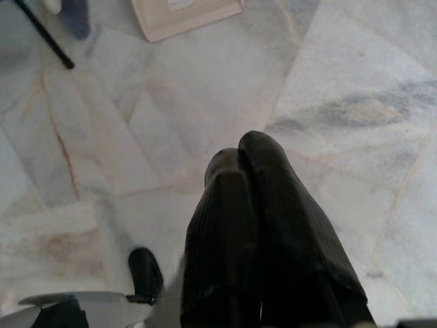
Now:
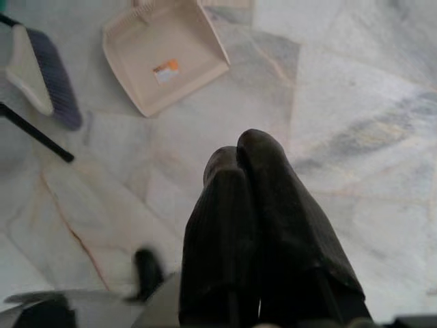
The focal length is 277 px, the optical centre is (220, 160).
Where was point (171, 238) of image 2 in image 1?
[144, 162]
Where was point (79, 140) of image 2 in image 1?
[83, 50]
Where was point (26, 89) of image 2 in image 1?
out of view
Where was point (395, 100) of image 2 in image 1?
[400, 81]
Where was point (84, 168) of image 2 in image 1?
[81, 77]
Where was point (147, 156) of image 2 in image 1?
[140, 80]
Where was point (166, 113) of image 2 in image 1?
[169, 42]
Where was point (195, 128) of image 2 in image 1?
[193, 63]
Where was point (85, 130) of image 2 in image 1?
[90, 42]
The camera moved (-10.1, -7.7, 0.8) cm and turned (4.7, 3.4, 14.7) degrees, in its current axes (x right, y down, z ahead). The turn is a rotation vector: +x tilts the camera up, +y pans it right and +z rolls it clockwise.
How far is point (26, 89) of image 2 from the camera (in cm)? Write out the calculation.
Match in image 1: out of view, so can't triangulate
Depth ≈ 61.1 cm
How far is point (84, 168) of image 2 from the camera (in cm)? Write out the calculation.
Match in image 1: (81, 77)
Lens distortion: small
Corrected for the turn = (81, 77) rotated by (-4.7, -3.4, -14.7) degrees = (48, 139)
Disparity in x = 48 − 84 = -36 px
Pixels from centre = 48 − 220 = -172 px
Depth = (focal length × move right − pixels from centre × move ahead) ÷ disparity = (277 × (-10.1) − (-172) × 0.8) ÷ (-36) = (-2797.7 − (-137.6)) ÷ (-36) = -2660.1 ÷ (-36) = 73.9 cm
